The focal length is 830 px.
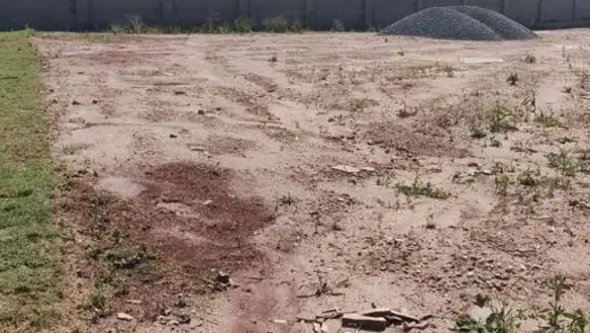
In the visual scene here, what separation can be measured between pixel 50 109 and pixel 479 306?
620 cm

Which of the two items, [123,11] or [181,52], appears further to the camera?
[123,11]

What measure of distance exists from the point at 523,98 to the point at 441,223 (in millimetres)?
5778

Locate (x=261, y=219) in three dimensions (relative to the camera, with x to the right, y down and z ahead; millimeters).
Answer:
(-243, 382, 6107)

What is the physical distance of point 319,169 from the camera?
7.44 m

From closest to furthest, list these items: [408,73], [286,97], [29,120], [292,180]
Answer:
[292,180], [29,120], [286,97], [408,73]

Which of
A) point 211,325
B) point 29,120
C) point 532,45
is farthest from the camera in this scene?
point 532,45

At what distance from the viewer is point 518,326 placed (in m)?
4.29

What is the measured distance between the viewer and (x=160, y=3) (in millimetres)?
23455

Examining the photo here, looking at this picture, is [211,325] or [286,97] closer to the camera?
[211,325]

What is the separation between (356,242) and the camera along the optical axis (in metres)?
5.68

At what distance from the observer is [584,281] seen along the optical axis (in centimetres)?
493

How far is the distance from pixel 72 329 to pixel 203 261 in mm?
1152

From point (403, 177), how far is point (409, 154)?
91cm

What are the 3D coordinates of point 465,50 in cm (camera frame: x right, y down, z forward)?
(390, -266, 1863)

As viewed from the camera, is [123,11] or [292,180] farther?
[123,11]

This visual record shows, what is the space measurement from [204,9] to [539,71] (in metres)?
12.2

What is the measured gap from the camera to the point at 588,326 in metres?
4.33

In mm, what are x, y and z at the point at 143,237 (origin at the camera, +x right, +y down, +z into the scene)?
(-988, 462, 5551)

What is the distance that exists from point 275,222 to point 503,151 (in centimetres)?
312

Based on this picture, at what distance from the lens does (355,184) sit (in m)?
7.04

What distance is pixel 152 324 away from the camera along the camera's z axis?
14.6 ft

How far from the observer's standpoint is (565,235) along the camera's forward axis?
569 centimetres
